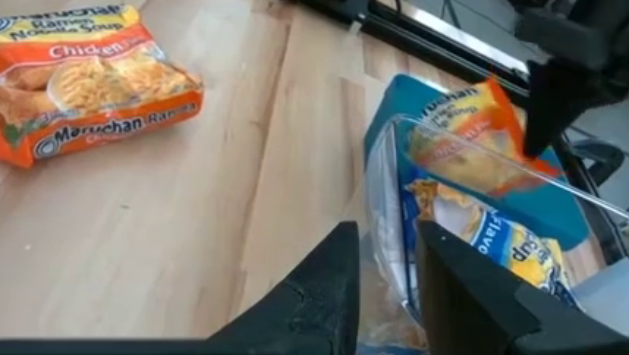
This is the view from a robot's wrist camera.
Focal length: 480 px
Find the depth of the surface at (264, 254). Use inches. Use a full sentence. The surface at (264, 254) lies at roughly 12.3 inches from the camera.
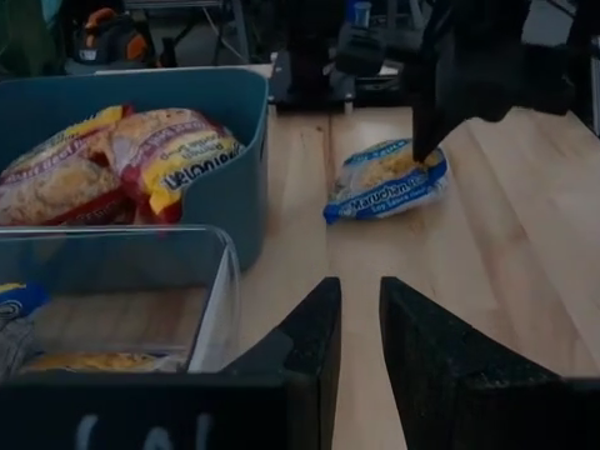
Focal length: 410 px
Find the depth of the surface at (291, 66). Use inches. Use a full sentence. The surface at (291, 66) lies at roughly 21.8 inches from the camera.
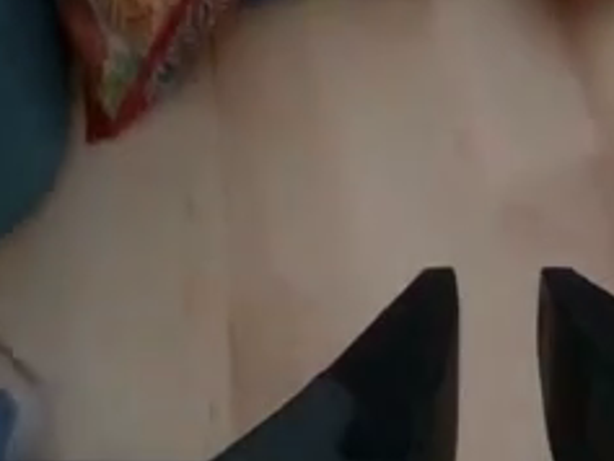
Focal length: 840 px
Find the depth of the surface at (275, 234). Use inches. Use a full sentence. The surface at (275, 234) lies at roughly 11.4 inches from the camera.
